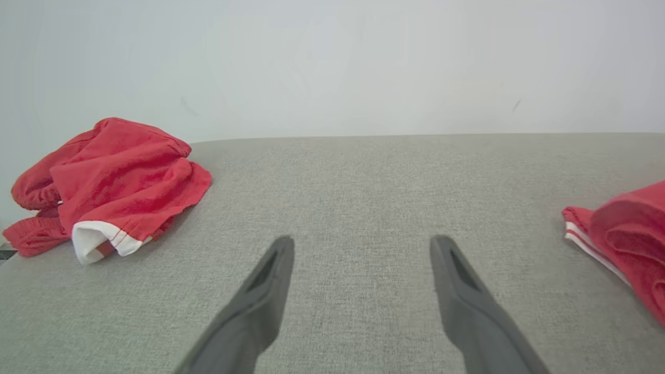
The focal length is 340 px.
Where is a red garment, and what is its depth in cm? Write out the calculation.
Pixel: (110, 185)
Endpoints: (18, 251), (183, 142)
Size in pixels = sqrt((183 - 18)**2 + (251 - 142)**2) = 198 px
Real size ~ 18.3 cm
Distance from the camera = focal length * real size / size in pixels = 340 * 18.3 / 198 = 31.4 cm
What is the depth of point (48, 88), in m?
0.582
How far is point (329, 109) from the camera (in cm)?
59.9
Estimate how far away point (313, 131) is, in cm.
62.0
